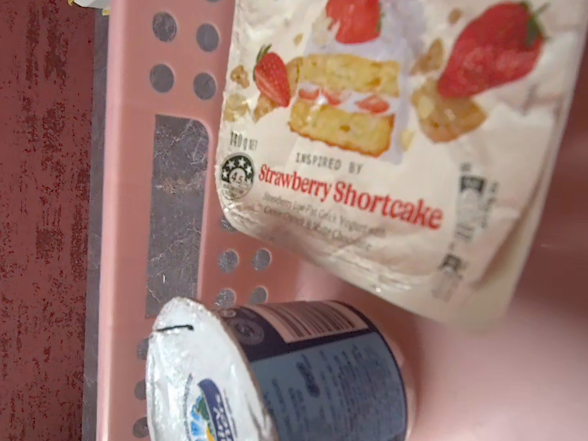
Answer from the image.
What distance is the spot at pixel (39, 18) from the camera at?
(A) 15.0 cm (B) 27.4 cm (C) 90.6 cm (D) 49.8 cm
(D) 49.8 cm
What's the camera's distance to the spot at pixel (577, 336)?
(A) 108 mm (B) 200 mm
(A) 108 mm
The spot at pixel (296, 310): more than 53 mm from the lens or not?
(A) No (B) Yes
(B) Yes
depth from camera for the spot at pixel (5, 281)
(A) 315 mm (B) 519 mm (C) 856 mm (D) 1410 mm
(B) 519 mm
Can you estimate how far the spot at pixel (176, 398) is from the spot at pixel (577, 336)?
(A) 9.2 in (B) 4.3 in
(B) 4.3 in
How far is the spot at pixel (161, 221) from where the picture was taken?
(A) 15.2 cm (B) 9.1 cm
(A) 15.2 cm
